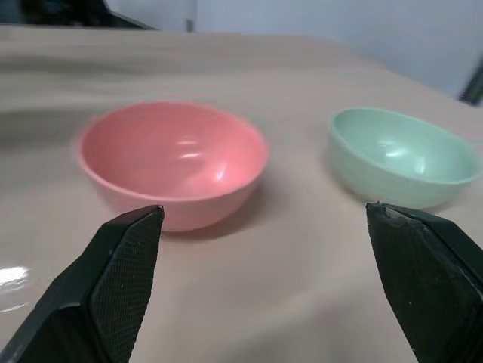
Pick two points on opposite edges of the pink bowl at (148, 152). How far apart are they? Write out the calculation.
True size ≈ 12.6 cm
Edges: (87, 129), (251, 192)
Apparent size = √((251 − 87)² + (192 − 129)²) = 176 px
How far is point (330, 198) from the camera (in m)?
0.27
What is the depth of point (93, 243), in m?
0.07
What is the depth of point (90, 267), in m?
0.06
